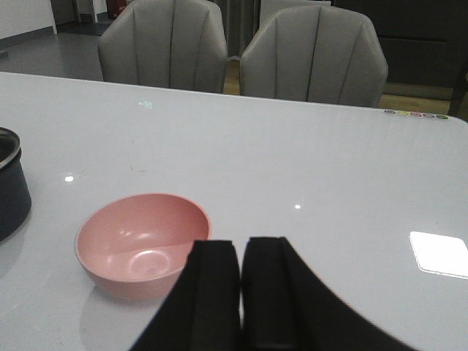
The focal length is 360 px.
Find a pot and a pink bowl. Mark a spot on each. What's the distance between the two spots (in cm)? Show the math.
Pot: pixel (15, 199), depth ≈ 43.2 cm
Pink bowl: pixel (134, 245), depth ≈ 41.4 cm
Gap in the image plane ≈ 15.4 cm
Depth gap = 43.2 - 41.4 = 1.8 cm
Straight-line distance = sqrt(gap in the image plane^2 + depth gap^2) = sqrt(15.4^2 + 1.8^2) = 15.5 cm
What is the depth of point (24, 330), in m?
0.334
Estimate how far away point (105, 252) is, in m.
0.391
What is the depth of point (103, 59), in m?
1.314
